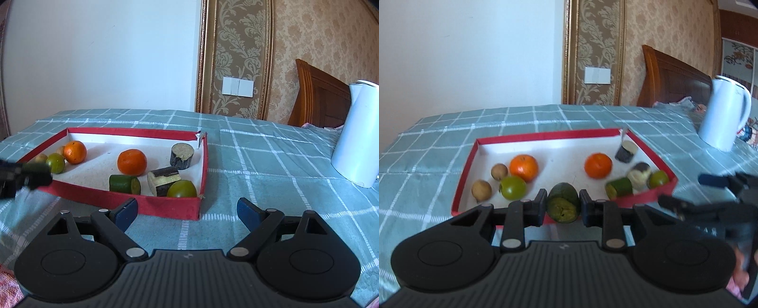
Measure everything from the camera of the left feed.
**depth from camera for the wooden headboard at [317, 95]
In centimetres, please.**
86.1 centimetres

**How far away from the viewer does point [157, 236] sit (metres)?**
0.170 metres

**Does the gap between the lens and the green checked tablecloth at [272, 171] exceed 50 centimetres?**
no

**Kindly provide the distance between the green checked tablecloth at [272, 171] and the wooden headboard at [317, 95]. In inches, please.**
38.3 inches

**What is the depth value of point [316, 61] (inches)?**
34.0 inches

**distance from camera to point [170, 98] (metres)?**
0.884 metres

